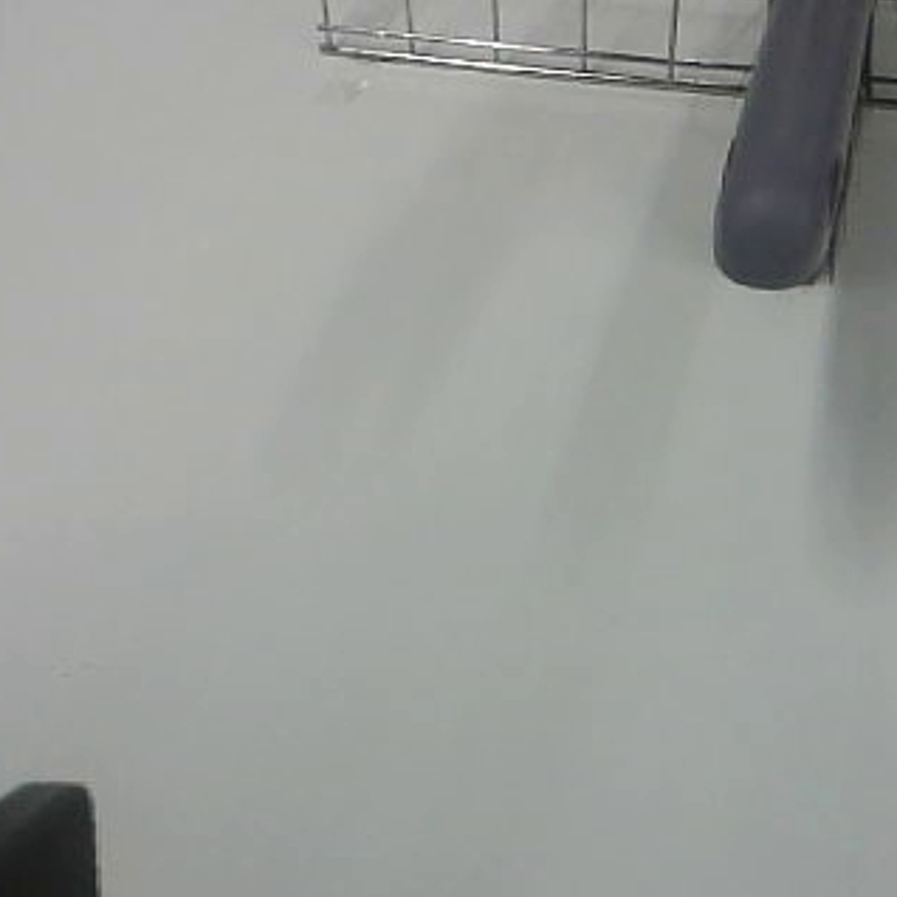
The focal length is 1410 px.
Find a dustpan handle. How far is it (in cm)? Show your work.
Location: (788, 156)
Edge pixels: (754, 74), (859, 94)
Apparent span = sqrt((859 - 754)^2 + (94 - 74)^2) = 107 px
Physical span ≈ 2.7 cm
Depth = focal length * physical span / apparent span = 1410 * 2.7 / 107 = 35.6 cm
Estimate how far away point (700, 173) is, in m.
0.538
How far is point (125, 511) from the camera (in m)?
0.439
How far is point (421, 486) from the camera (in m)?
0.442
